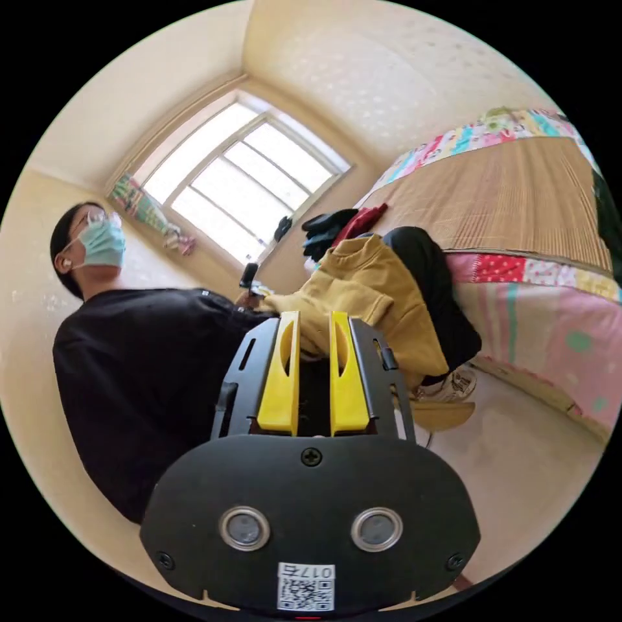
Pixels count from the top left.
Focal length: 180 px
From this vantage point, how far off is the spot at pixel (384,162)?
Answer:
1.81 meters
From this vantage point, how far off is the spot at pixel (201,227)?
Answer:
2.01 meters
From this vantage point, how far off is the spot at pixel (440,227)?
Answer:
0.46 meters
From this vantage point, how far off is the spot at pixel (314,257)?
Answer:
1.36 meters
